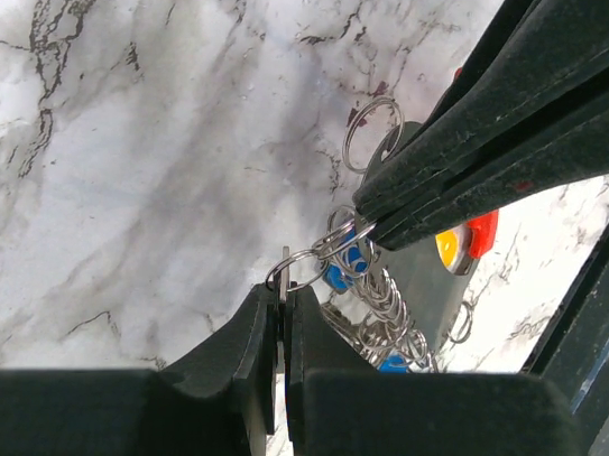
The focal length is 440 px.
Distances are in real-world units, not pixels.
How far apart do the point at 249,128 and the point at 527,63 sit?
10.6 cm

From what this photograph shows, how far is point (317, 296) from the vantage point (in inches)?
7.51

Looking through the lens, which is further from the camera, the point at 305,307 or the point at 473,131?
the point at 305,307

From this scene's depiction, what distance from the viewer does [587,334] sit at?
32.3 cm

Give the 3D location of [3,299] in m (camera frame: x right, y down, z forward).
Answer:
(-0.092, 0.022, 0.133)

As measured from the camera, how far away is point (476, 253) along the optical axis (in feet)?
0.739

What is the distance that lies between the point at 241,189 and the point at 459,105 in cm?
9.8

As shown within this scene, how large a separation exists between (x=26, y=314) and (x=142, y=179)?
0.056 meters

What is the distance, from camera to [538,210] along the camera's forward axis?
0.835 feet

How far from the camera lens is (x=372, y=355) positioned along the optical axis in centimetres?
20.1

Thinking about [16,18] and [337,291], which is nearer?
[16,18]

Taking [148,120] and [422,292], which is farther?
[422,292]

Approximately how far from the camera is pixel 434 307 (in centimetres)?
21.6

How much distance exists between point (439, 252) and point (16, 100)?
0.582 ft

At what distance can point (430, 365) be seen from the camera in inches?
8.78

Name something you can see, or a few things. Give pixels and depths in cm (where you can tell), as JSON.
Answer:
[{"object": "keyring", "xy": [303, 263]}, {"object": "keys", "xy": [374, 301], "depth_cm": 18.6}]

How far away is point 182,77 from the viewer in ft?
0.471

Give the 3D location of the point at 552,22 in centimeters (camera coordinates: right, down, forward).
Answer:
(3.6, -3.0, 6.4)
